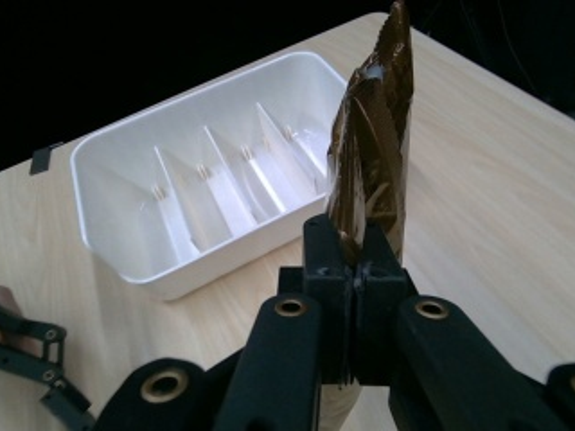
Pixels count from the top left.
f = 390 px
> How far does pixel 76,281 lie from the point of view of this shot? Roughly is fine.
The z-distance from the camera to pixel 76,281 is 37 centimetres.
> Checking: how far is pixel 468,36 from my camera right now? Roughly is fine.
The range from the camera to pixel 468,36 is 126 centimetres.
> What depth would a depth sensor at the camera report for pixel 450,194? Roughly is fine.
Pixel 450,194 appears at a camera distance of 35 centimetres.
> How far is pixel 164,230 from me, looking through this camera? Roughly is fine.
The depth of pixel 164,230 is 38 centimetres.
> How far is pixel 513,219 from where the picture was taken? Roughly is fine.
Looking through the camera, pixel 513,219 is about 32 centimetres away.
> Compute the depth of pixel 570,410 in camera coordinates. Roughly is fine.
In this image, the depth of pixel 570,410 is roughly 5 centimetres.
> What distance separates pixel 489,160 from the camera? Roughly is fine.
The depth of pixel 489,160 is 37 centimetres.
